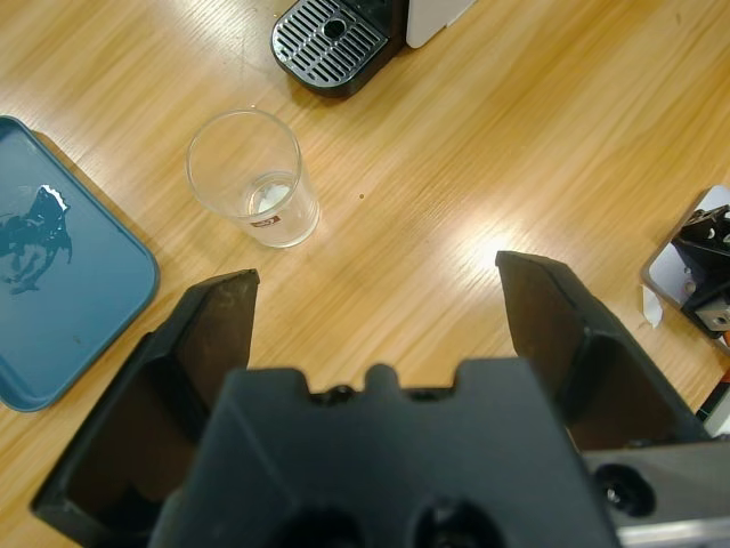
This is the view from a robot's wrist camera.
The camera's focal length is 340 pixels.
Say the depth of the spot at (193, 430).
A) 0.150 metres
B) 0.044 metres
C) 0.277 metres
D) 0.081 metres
D
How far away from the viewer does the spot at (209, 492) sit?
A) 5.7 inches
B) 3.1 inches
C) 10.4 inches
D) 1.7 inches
D
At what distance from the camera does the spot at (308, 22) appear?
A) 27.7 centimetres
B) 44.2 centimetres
A
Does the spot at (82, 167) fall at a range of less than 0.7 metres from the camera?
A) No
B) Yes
B
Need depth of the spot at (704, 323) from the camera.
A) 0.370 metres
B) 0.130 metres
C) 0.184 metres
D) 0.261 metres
D
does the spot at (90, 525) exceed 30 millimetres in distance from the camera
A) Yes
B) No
A
